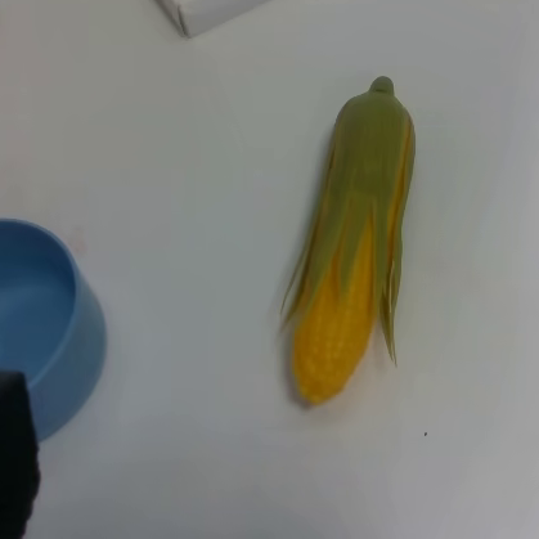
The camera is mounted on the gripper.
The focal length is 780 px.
Could you work out how far sideways the hand must move to line up with the blue bowl @ [10, 304]?
[1] 0.174 metres left [2] 0.174 metres right

[1] 0.174 metres left

Give the depth of the corn @ [349, 265] relative to the camera.
[1] 0.267 metres [2] 0.548 metres [3] 0.383 metres

[3] 0.383 metres

Along the approach vector, what's the offset from the TCP to the blue bowl @ [10, 304]?
[1] 0.126 metres [2] 0.292 metres [3] 0.192 metres

[2] 0.292 metres

